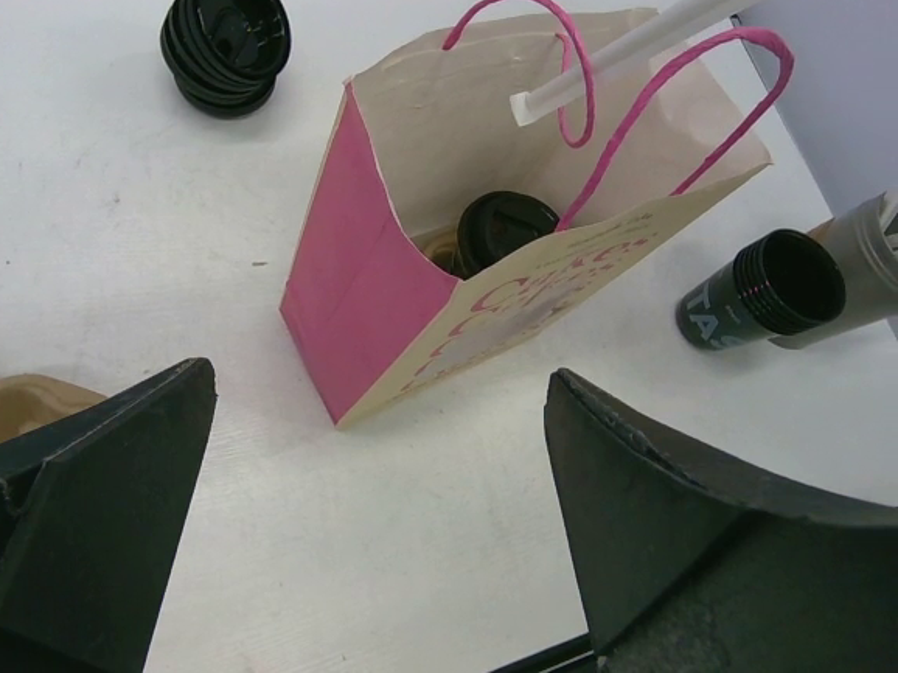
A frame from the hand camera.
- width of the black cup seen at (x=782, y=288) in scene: 3.0 inches.
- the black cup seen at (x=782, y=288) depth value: 21.8 inches.
